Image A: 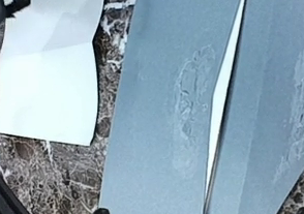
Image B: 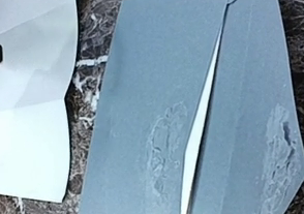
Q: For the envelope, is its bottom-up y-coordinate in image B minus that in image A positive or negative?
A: Negative
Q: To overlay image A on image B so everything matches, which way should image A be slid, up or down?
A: Down
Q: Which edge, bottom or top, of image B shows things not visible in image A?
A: Top
